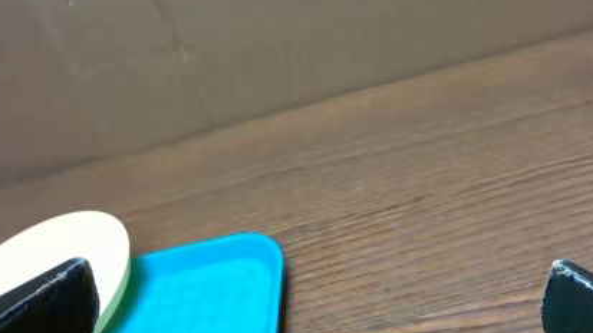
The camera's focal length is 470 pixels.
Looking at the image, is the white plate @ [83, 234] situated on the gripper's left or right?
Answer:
Should be left.
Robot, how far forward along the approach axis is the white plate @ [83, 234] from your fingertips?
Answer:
27.2 centimetres from the fingertips.
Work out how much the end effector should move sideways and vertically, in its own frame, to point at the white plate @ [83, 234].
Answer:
You'd move 21.9 centimetres to the left and 21.1 centimetres down.
